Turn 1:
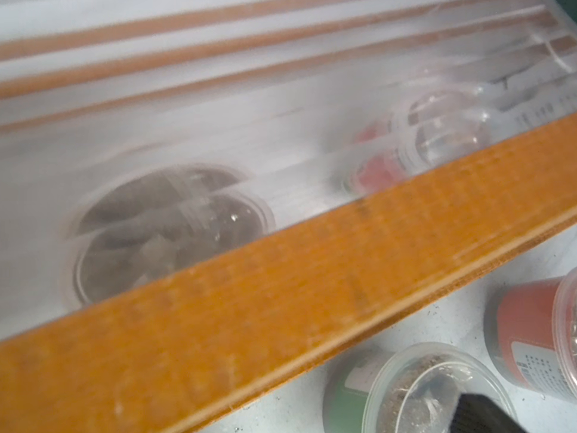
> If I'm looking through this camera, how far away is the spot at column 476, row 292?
As far as I can tell, the spot at column 476, row 292 is 12.0 in from the camera.
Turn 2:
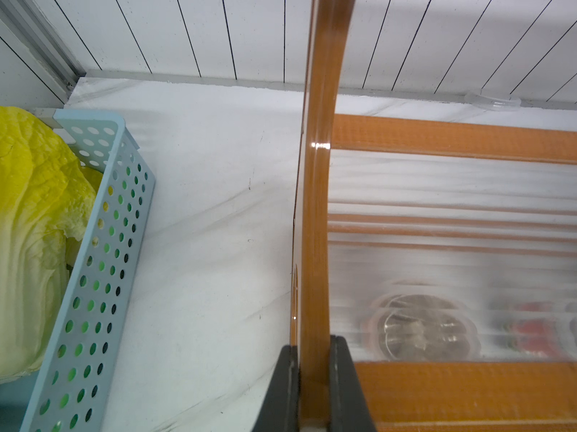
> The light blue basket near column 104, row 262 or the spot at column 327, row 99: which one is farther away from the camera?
Between the spot at column 327, row 99 and the light blue basket near column 104, row 262, the one that lies farther from the camera is the light blue basket near column 104, row 262.
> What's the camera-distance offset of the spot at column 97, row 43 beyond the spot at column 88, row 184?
In this image, the spot at column 97, row 43 is behind the spot at column 88, row 184 by roughly 3.9 in.
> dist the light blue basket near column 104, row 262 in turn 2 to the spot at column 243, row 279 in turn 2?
Going straight from the light blue basket near column 104, row 262 in turn 2 to the spot at column 243, row 279 in turn 2 covers 4.9 in.
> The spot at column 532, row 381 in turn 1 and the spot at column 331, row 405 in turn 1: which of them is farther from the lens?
Looking at the spot at column 532, row 381 in turn 1 and the spot at column 331, row 405 in turn 1, the one further back is the spot at column 532, row 381 in turn 1.
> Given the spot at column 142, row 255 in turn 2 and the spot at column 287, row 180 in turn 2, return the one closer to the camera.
Of the spot at column 142, row 255 in turn 2 and the spot at column 287, row 180 in turn 2, the camera is closer to the spot at column 142, row 255 in turn 2.
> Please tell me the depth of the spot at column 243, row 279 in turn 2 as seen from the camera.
The spot at column 243, row 279 in turn 2 sits 10.3 in from the camera.
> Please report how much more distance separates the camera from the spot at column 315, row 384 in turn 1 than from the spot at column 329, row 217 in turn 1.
Relative to the camera, the spot at column 315, row 384 in turn 1 is deeper than the spot at column 329, row 217 in turn 1 by 5.6 in.
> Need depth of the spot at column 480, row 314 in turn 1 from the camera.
The spot at column 480, row 314 in turn 1 appears at a camera distance of 11.9 in.
